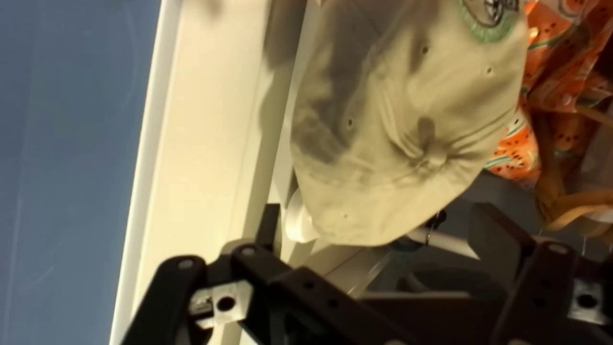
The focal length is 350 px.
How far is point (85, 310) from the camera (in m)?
0.220
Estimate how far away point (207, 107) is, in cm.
23.8
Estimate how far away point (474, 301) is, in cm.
9.4
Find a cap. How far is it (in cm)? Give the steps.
Location: (409, 89)
Opposite edges: (292, 122), (506, 122)
Apparent span = 506 - 292 = 214 px
True span ≈ 13.7 cm
Depth = focal length × true span / apparent span = 350 × 13.7 / 214 = 22.4 cm
